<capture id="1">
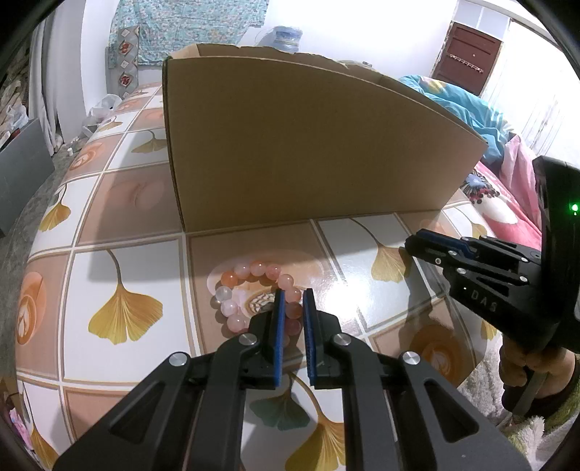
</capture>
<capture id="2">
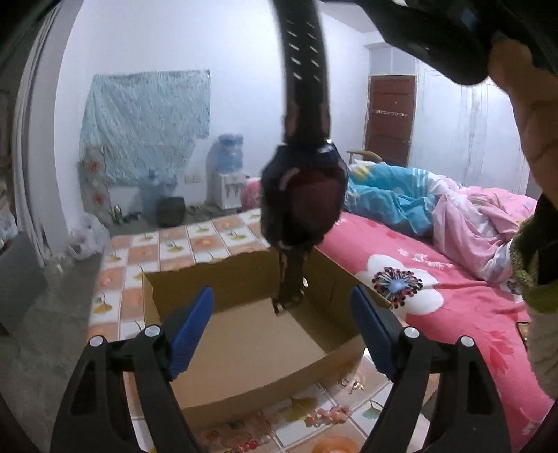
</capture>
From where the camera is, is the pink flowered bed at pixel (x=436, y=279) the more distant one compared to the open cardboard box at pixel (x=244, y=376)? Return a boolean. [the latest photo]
True
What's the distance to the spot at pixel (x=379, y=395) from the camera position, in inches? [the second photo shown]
Estimated at 8.9 inches.
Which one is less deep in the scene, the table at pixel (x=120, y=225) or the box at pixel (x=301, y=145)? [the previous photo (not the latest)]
The box is closer.
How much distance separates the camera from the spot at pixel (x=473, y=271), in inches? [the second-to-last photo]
Roughly 4.5 inches.
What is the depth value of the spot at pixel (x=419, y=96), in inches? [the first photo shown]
8.7 inches or so.
